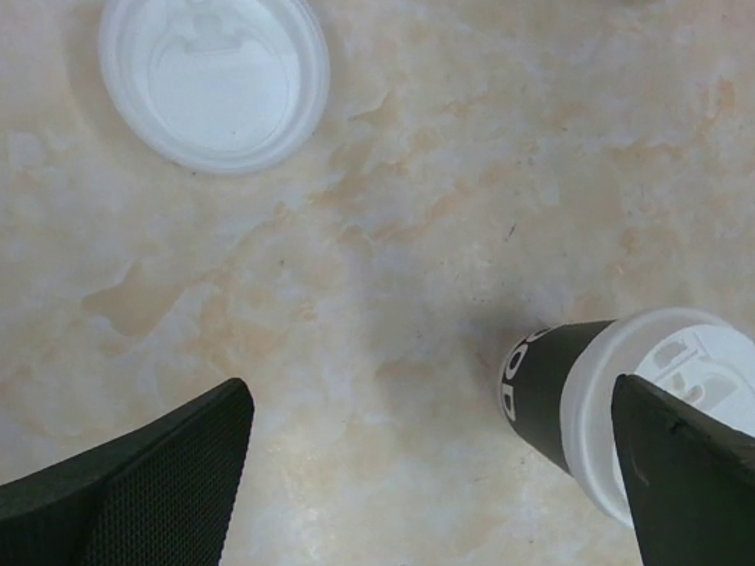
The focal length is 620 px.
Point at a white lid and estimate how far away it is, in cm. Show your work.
Location: (212, 36)
Opposite edges: (102, 69), (328, 69)
Size in pixels = 328 - 102 = 226 px
Physical size ~ 9.2 cm
Distance from the camera = focal length * physical size / size in pixels = 620 * 9.2 / 226 = 25.2 cm
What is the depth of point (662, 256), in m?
0.363
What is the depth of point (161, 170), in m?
0.286
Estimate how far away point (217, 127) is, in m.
0.276
